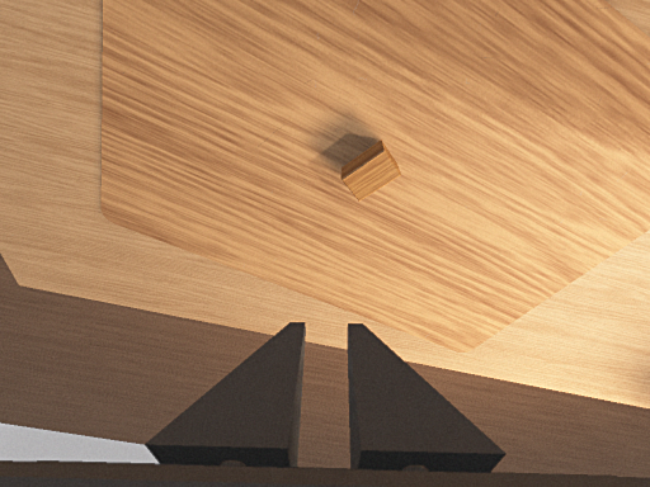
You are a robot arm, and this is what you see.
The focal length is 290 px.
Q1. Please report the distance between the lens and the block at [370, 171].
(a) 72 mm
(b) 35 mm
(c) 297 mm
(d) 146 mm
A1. (c)

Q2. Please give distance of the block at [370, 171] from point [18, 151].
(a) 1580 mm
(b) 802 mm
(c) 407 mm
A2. (c)

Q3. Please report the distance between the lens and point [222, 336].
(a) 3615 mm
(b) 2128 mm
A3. (b)

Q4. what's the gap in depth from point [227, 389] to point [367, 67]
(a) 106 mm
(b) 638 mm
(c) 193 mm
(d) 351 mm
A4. (c)

